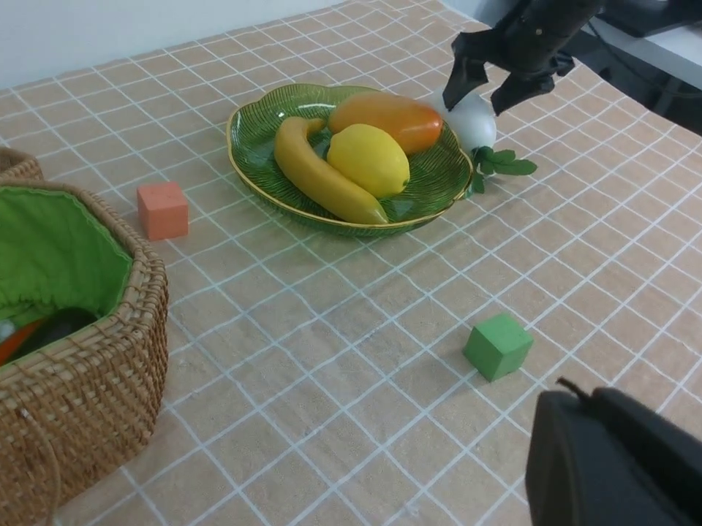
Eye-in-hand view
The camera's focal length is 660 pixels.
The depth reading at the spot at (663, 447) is 9.6 cm.
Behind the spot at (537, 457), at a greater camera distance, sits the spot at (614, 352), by 48.8 cm.
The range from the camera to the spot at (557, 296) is 64.7 cm.
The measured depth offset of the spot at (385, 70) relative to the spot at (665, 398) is 37.9 cm.
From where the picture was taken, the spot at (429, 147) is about 71.3 cm away.
